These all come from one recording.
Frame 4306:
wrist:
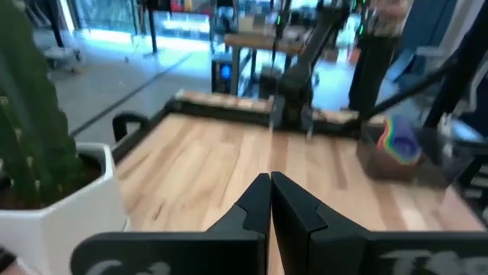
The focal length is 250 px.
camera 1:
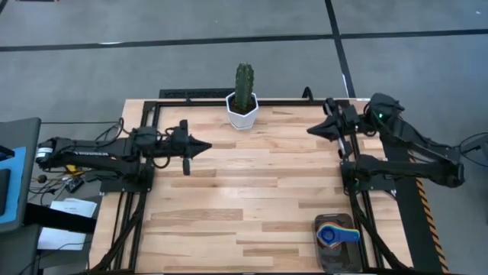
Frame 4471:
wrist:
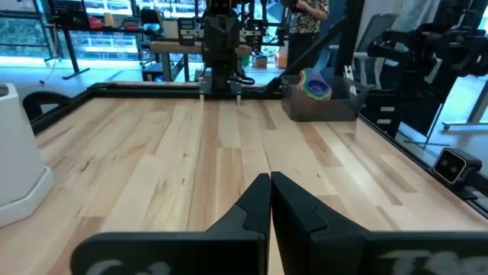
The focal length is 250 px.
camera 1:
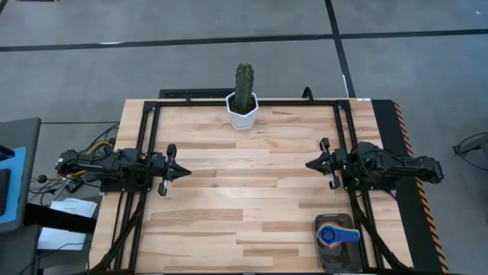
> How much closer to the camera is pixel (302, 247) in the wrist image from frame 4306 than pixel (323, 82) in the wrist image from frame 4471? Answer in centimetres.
56 centimetres
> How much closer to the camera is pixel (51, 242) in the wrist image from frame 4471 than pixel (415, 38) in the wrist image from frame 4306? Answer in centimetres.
312 centimetres
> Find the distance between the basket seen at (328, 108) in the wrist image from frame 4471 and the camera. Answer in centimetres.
~61 centimetres
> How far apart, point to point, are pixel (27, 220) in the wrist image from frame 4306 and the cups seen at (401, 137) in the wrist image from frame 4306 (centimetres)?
~62 centimetres
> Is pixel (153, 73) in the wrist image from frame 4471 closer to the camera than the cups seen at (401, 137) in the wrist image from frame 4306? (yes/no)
no
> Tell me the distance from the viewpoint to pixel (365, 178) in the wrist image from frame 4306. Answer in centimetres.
~54 centimetres
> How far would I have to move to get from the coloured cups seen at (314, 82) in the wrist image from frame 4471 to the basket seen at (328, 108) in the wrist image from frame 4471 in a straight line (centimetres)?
~7 centimetres
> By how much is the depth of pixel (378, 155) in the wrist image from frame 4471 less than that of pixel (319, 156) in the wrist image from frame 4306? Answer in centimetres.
13 centimetres
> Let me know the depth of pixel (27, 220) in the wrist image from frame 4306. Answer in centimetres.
~24 centimetres
